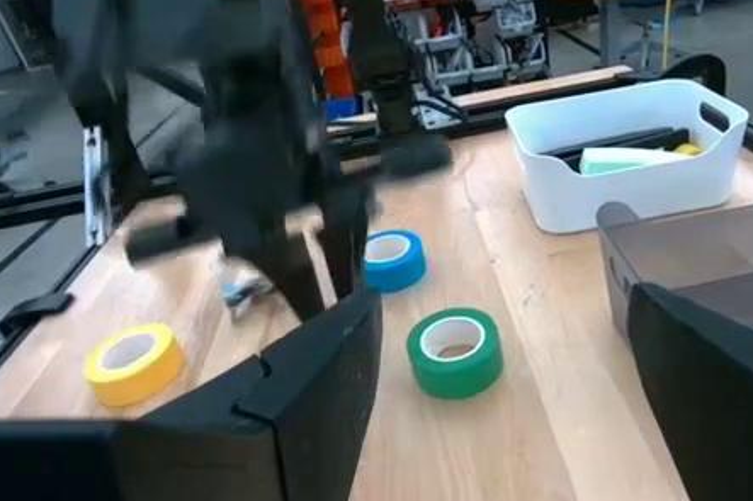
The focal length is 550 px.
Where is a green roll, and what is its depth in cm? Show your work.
Location: (454, 345)
Edge pixels: (412, 364), (498, 343)
Size in the image = sqrt((498 - 412)**2 + (364 - 343)**2) = 89 px
Actual size ~ 5.6 cm
Distance from the camera = focal length * actual size / size in the image = 550 * 5.6 / 89 = 34.6 cm
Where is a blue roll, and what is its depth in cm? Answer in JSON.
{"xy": [393, 262], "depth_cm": 45.2}
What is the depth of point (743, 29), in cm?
401.9
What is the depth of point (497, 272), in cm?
45.9
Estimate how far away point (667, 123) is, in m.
0.584
